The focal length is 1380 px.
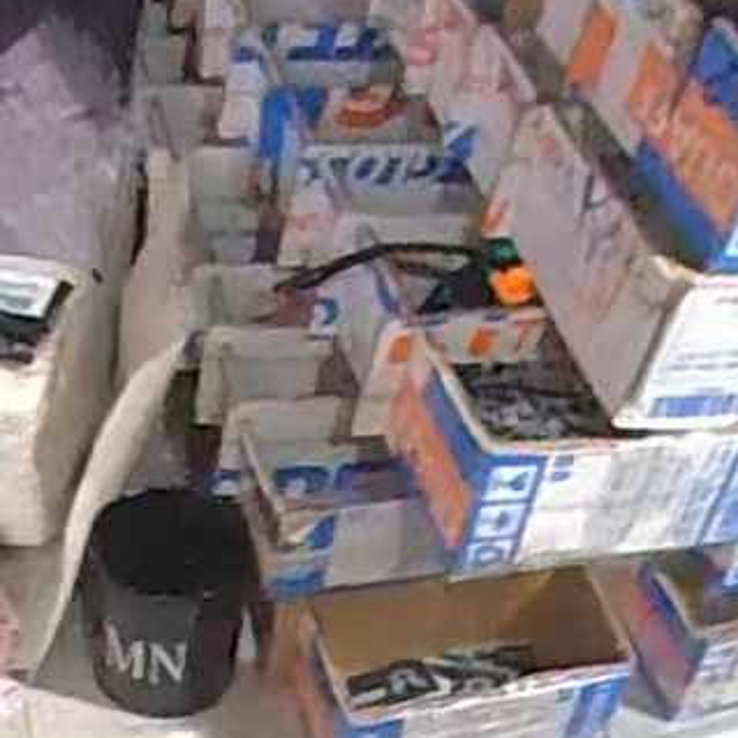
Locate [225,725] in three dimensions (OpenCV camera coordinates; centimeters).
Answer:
(-7.7, 19.1, 72.5)

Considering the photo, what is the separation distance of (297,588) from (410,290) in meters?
0.16

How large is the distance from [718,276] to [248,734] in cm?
35.0

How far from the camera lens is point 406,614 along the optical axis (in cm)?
72.1

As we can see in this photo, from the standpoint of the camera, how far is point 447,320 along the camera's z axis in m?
0.63

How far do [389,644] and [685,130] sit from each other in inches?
12.67

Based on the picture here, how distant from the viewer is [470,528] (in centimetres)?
58.4

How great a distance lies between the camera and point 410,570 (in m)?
0.70

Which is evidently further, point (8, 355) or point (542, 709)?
point (8, 355)

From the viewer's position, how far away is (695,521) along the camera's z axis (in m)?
0.63

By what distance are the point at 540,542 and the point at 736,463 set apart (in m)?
0.09

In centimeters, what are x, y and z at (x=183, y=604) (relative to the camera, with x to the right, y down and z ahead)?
(-9.1, 11.6, 67.3)

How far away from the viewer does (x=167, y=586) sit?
0.68 metres

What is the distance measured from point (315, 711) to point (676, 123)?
0.35m

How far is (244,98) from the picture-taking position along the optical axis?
825 mm

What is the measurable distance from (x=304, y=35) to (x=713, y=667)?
0.42 meters

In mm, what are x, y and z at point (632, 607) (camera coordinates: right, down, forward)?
(151, 136, 787)

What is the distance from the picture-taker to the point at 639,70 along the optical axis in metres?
0.58

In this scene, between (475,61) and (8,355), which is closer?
(475,61)

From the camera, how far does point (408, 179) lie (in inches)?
29.02
